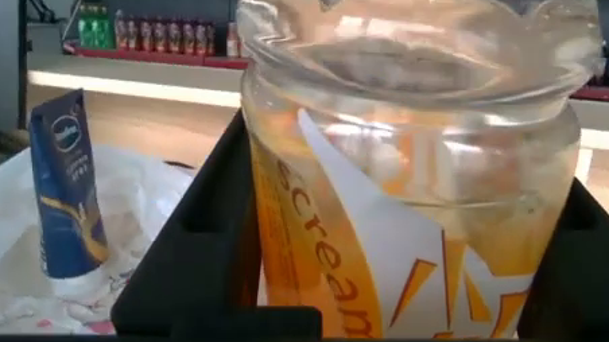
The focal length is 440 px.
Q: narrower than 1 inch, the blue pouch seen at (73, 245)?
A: no
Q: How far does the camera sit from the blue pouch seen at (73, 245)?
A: About 0.400 metres.
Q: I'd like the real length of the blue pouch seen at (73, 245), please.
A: That's around 0.167 metres.
